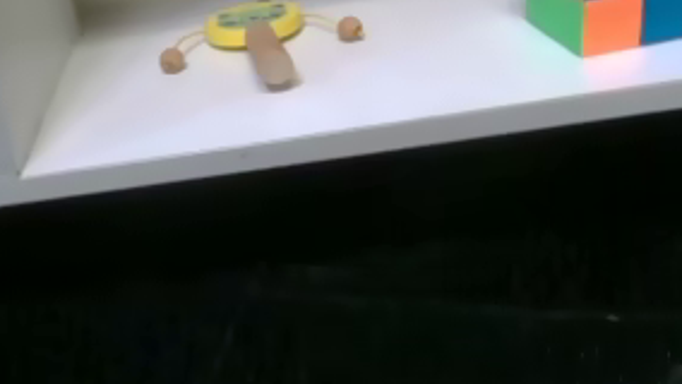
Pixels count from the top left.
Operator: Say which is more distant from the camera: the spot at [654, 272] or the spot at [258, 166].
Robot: the spot at [654, 272]
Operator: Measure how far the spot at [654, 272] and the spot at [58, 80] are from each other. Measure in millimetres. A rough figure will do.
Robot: 287mm
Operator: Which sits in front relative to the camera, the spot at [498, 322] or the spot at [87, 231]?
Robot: the spot at [498, 322]
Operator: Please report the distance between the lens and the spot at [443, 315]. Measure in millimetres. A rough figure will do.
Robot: 351mm
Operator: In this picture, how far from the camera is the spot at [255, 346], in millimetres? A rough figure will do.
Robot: 342mm
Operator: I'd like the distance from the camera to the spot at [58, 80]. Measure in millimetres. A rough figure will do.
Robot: 378mm
